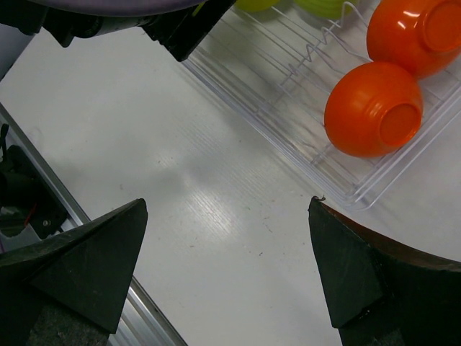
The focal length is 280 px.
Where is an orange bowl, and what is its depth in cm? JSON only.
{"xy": [373, 111], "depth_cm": 28.3}
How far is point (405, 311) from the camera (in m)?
0.064
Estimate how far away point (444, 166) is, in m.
0.360
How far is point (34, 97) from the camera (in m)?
0.570
